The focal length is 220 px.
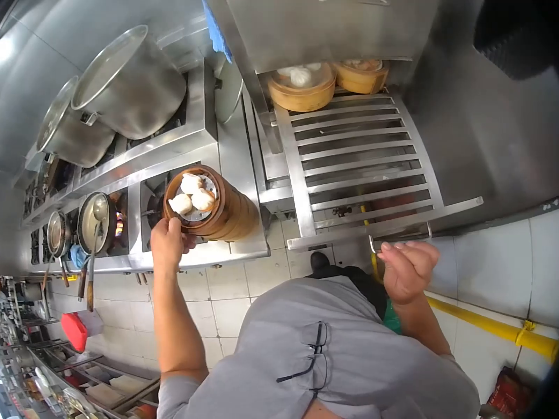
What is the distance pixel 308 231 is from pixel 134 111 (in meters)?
0.785

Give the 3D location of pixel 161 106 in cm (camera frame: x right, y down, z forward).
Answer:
(-43.7, -39.7, 66.1)

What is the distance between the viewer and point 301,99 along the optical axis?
1.227 ft

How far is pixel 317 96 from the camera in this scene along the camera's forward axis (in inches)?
14.58

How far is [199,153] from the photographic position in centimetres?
75.8

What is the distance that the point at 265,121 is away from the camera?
49.7cm

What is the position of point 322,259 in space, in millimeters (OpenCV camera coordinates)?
(283, 327, 1374)

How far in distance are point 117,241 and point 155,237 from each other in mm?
644

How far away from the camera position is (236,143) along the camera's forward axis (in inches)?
31.15

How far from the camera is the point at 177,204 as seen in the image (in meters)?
0.407

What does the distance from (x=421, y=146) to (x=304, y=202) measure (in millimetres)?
291

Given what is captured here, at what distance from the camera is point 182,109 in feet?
2.240

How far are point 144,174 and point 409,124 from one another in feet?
3.192

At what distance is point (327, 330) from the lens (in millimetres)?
276

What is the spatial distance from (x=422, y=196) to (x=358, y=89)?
26.4cm

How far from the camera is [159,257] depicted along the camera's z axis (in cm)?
34.4

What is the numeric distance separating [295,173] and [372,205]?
154mm

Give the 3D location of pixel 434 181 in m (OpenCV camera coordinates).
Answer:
(0.322, -0.057, 0.357)
